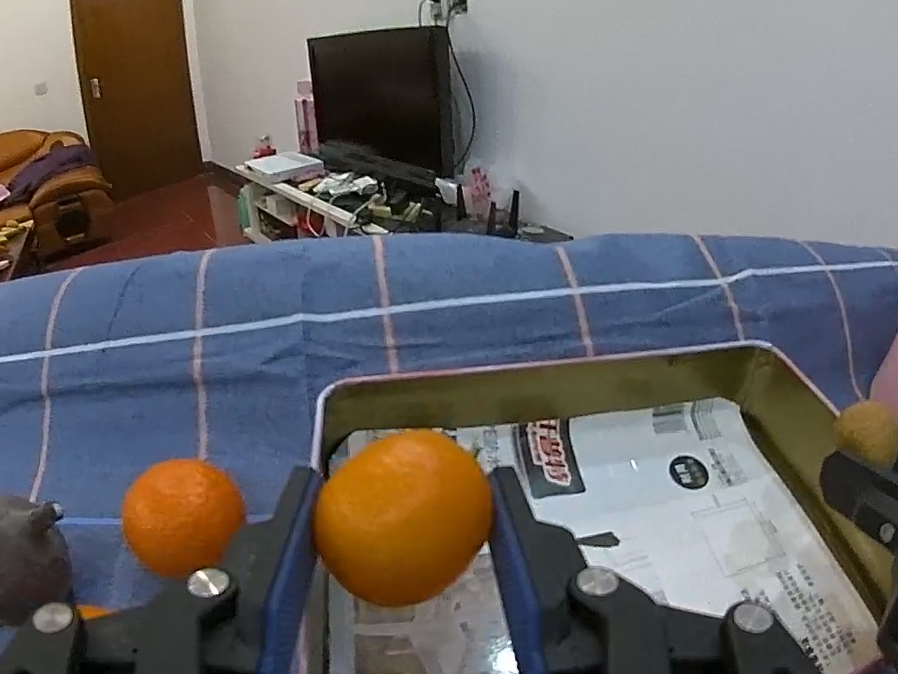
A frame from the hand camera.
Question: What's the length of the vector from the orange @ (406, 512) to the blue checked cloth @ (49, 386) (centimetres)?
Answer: 22.5

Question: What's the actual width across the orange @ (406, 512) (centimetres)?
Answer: 3.6

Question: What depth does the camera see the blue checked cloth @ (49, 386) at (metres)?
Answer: 0.229

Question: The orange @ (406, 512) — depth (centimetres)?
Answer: 9.6

